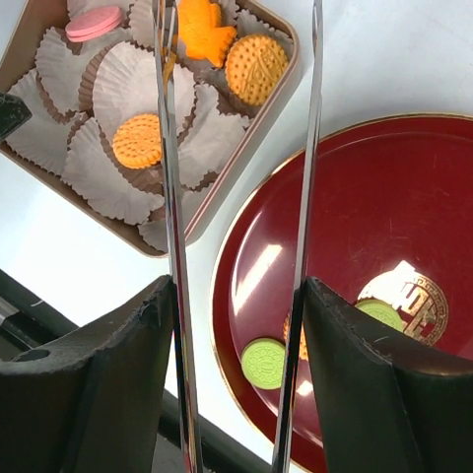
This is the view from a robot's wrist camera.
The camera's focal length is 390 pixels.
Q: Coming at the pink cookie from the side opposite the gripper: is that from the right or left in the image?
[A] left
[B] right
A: [A] left
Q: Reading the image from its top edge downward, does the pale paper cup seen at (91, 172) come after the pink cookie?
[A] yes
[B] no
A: [A] yes
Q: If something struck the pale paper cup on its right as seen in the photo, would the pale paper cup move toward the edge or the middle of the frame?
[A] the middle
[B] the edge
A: [B] the edge
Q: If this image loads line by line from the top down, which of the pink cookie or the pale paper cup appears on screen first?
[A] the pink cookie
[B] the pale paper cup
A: [A] the pink cookie
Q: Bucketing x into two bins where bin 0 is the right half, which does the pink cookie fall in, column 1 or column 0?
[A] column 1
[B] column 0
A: [A] column 1
